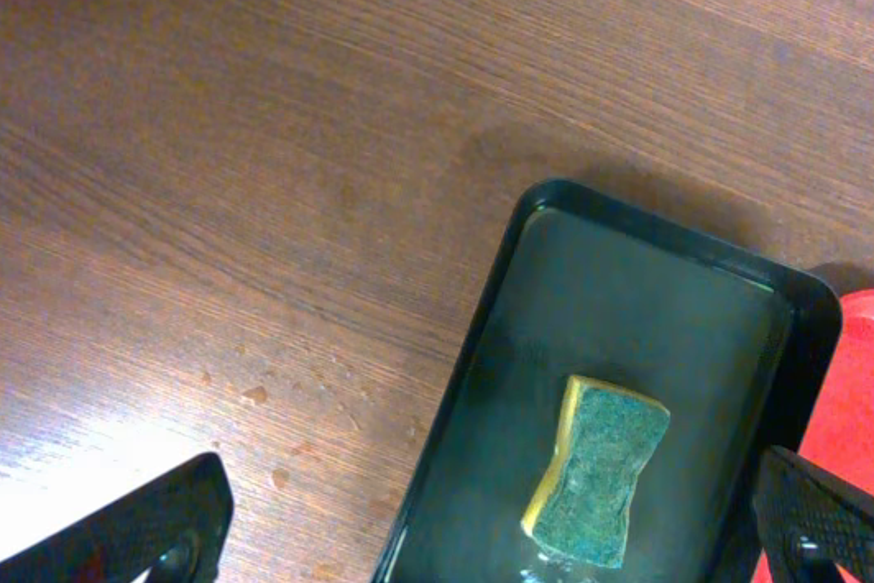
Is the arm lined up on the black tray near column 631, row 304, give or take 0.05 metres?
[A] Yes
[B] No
B
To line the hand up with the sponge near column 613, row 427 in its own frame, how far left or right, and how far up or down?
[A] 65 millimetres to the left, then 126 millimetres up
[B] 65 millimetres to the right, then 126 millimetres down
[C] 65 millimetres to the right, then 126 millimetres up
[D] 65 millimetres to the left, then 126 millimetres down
B
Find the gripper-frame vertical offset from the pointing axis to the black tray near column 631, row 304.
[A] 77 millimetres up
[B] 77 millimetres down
B
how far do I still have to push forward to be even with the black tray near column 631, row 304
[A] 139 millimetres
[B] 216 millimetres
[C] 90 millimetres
B
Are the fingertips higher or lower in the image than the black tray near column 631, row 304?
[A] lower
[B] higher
A
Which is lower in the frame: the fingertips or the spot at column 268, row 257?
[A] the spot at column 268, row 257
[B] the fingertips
B
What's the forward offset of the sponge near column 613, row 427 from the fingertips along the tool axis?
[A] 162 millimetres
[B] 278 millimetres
A
